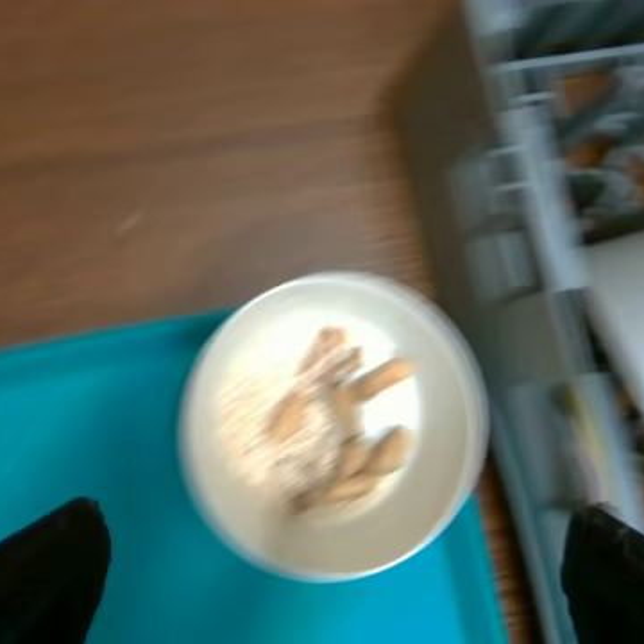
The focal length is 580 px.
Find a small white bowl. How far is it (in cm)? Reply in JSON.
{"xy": [338, 546], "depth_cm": 24.3}
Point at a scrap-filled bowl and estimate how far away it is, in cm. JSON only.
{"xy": [333, 412], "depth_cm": 26.8}
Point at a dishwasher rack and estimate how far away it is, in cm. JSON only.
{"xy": [609, 118], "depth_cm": 29.4}
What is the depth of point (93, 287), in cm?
26.9
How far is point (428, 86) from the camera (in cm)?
25.6
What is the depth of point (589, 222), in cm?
29.3
